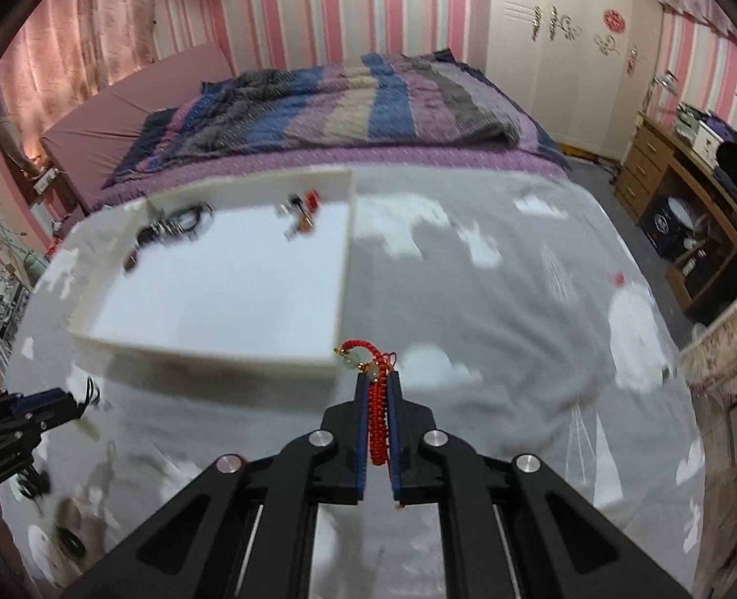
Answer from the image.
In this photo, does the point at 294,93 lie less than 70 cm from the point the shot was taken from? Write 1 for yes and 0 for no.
0
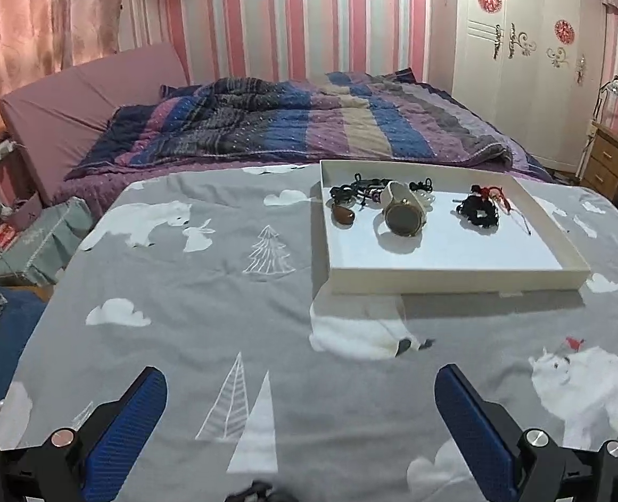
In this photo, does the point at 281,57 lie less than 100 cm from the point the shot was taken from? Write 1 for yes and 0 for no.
0
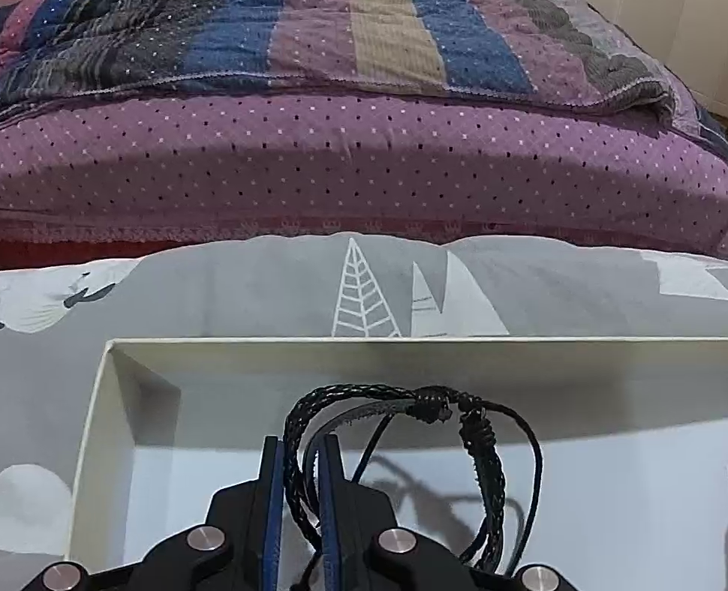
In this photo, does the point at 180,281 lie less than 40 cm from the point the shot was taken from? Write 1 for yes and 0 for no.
1
